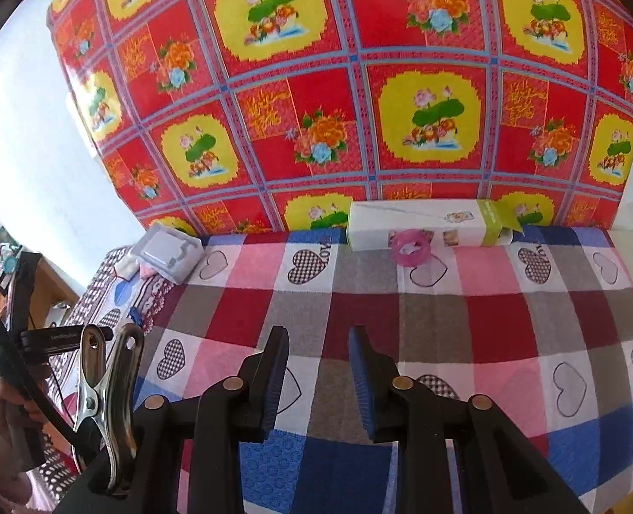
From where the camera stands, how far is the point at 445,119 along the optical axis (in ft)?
0.794

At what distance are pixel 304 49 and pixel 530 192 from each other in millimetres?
331

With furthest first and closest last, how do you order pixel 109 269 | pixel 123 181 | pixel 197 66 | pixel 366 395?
pixel 109 269
pixel 123 181
pixel 197 66
pixel 366 395

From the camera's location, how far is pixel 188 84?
26.2 cm

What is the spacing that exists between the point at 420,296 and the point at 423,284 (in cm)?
1.7

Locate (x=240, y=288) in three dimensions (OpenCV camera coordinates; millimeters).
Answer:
(-105, 44, 358)

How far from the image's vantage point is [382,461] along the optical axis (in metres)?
0.172

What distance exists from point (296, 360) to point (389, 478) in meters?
0.155

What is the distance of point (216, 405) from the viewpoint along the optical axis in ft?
0.232

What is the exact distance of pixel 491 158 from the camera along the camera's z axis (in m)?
0.256

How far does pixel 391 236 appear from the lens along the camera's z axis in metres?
0.313

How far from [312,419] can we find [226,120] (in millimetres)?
359

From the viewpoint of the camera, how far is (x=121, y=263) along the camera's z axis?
452 millimetres

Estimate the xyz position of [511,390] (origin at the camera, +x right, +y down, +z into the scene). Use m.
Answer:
(0.188, 0.127, 0.180)

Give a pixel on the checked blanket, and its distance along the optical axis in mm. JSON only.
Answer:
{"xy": [449, 320], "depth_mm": 252}

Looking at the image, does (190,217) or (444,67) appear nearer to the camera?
(444,67)

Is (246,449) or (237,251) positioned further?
(237,251)

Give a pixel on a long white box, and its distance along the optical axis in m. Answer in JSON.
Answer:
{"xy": [419, 225], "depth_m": 0.294}

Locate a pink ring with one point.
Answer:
(410, 247)

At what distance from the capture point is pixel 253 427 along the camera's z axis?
0.222ft
